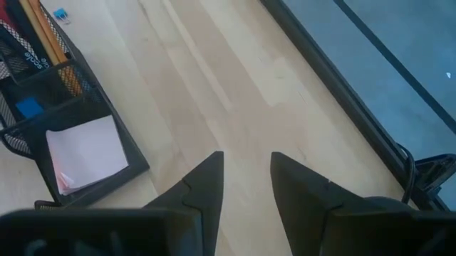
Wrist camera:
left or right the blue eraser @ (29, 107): left
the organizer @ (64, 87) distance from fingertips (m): 0.243
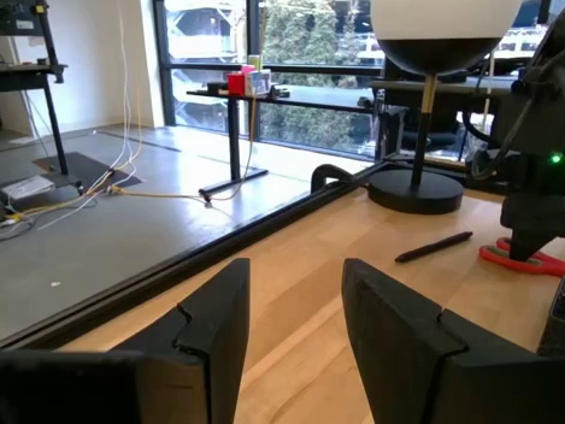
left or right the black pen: right
